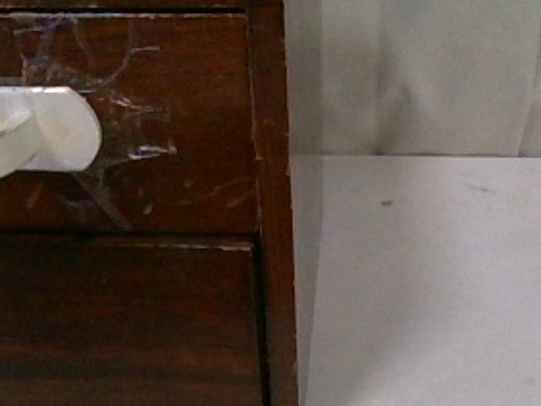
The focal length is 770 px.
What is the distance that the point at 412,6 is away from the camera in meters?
0.597

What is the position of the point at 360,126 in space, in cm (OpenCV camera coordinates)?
(7.8, -6.5, 65.5)

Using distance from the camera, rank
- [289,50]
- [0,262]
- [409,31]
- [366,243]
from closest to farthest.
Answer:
[289,50] < [0,262] < [366,243] < [409,31]

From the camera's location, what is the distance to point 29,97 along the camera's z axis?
0.887 ft

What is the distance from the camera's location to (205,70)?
0.864ft

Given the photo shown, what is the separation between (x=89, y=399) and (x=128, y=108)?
13.5 centimetres

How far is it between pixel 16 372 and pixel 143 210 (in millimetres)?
99

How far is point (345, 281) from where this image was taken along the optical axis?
49.5cm

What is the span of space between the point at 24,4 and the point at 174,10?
4.9 centimetres

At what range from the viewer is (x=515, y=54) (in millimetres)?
607

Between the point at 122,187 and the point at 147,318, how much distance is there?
5.6cm

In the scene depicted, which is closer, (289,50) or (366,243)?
(289,50)

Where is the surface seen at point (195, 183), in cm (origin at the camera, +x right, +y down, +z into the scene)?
(-2.7, -0.7, 28.3)

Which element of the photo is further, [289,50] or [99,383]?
[99,383]

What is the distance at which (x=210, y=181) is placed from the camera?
0.926 ft

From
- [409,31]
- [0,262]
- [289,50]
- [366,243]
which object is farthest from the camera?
[409,31]

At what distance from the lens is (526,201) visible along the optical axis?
58.4 centimetres

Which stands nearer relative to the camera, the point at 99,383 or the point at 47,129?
the point at 47,129

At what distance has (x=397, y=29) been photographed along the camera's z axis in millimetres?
609

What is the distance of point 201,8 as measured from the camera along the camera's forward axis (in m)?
0.255

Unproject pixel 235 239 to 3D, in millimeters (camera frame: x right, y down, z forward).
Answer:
(-13, 14, 291)

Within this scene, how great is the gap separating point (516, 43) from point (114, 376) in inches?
16.86

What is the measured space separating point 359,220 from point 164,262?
292mm
